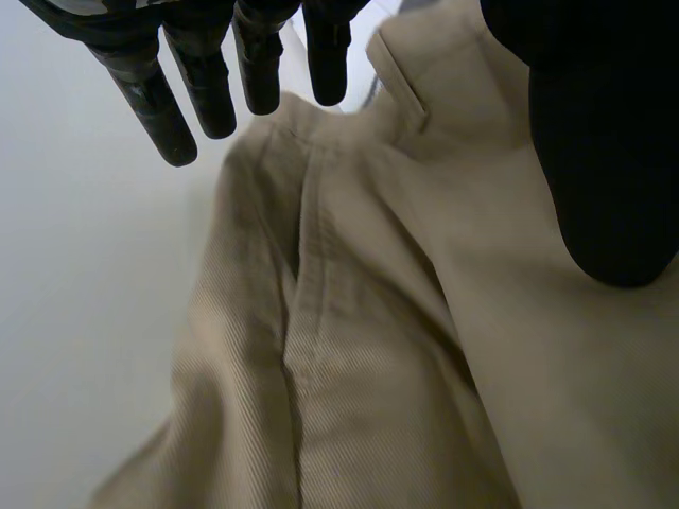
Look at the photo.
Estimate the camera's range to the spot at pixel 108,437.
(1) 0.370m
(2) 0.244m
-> 2
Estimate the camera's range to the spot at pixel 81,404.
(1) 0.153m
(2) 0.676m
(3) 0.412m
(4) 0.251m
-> 4
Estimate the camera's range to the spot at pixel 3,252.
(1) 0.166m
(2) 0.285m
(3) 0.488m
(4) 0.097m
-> 2
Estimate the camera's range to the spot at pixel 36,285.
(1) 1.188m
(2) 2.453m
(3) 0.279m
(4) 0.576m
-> 3
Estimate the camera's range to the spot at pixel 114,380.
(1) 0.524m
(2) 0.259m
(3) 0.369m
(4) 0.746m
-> 2
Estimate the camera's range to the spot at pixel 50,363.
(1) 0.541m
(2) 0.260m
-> 2
